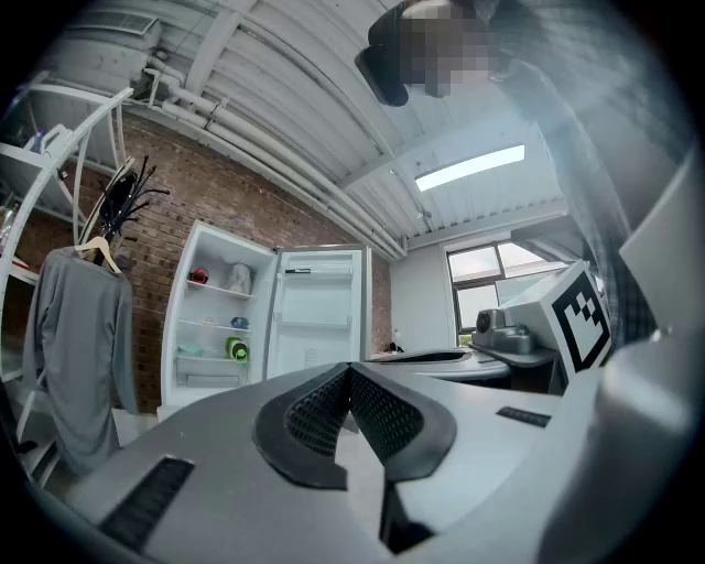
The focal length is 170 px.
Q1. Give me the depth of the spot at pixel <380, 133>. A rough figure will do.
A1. 138 cm

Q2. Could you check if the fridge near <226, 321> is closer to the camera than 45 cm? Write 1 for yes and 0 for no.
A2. 0

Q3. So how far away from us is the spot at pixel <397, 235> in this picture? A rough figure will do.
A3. 318 cm

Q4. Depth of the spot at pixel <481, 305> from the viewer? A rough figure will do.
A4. 262 cm

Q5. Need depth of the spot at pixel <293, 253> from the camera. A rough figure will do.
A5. 85 cm

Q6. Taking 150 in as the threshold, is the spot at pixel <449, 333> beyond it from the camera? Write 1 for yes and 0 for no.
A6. 0

